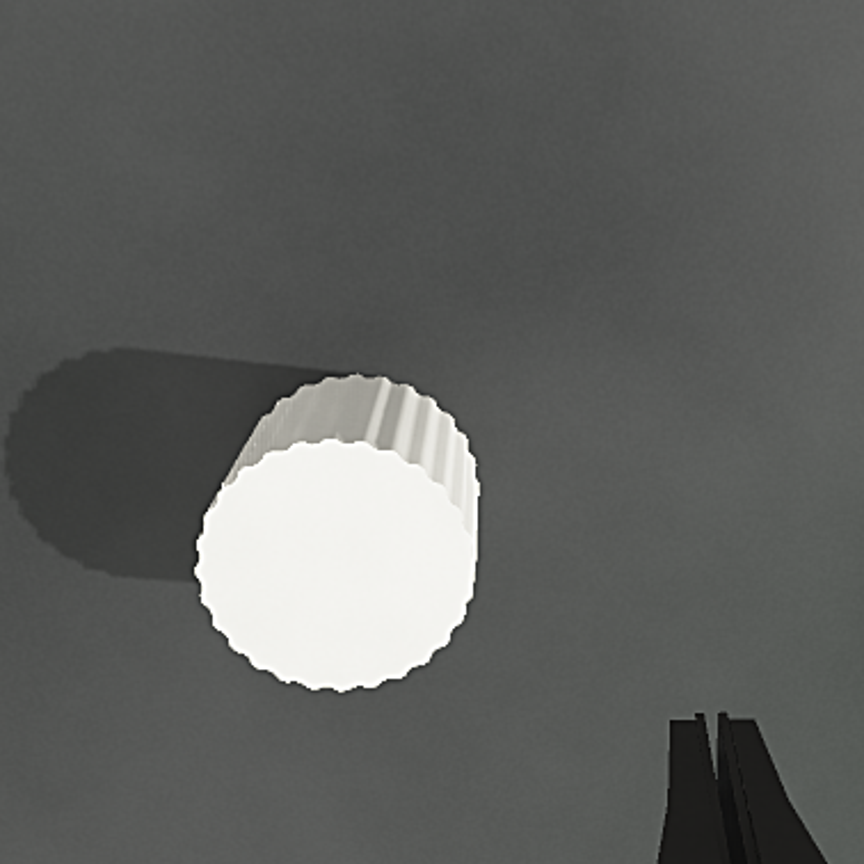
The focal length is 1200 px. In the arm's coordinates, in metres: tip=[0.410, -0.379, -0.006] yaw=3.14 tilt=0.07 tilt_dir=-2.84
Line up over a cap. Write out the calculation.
Cap: pixel (344, 536)
Where the gripper would land: (619, 454)
Offset right in the image ≈ -0.035 m
Offset up in the image ≈ 0.001 m
Image right, in the arm's axes = (cos(yaw), sin(yaw)) = (cos(3.14), sin(3.14)) = (-1.000, 0.002)
Image up, in the arm's axes = (-sin(yaw), cos(yaw)) = (-0.002, -1.000)
Move = offset right * image right + offset up * image up = -0.035 * (-1.000, 0.002) + 0.001 * (-0.002, -1.000) = (0.035, -0.001) m
Goal = tip + move = (0.410, -0.379) + (0.035, -0.001) = (0.445, -0.380) m
Length of the move = sqrt(0.035^2 + (-0.001)^2) = 0.035 m
Already lined up (within 0.02 m)? 0.035 >= 0.02, so no
